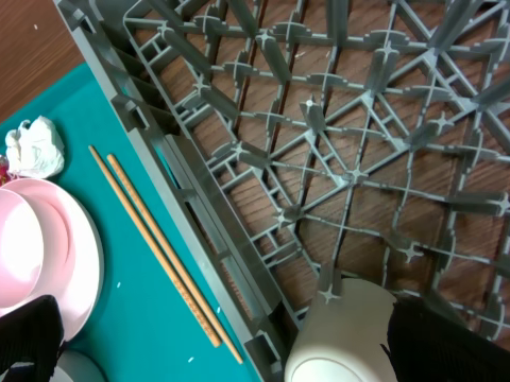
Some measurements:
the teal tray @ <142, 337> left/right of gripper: left
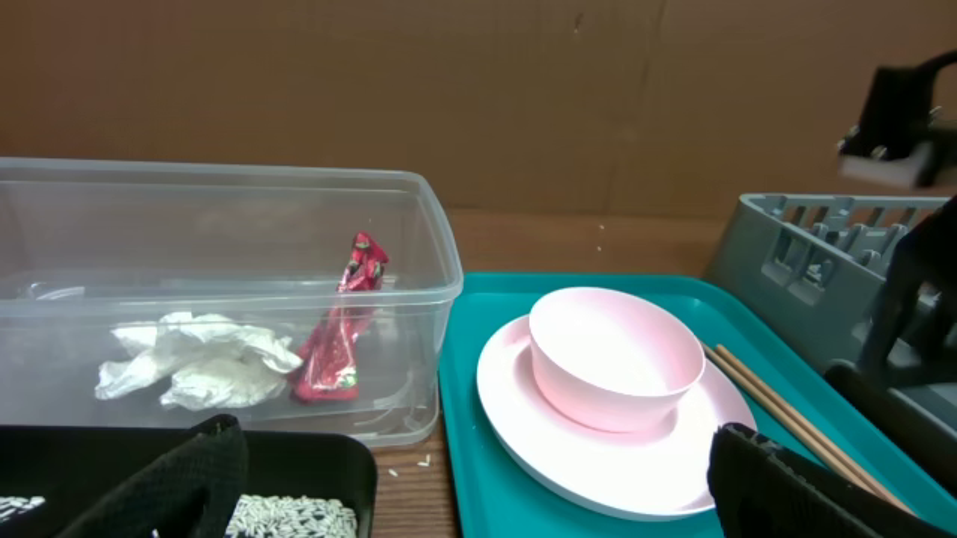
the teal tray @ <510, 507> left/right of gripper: right
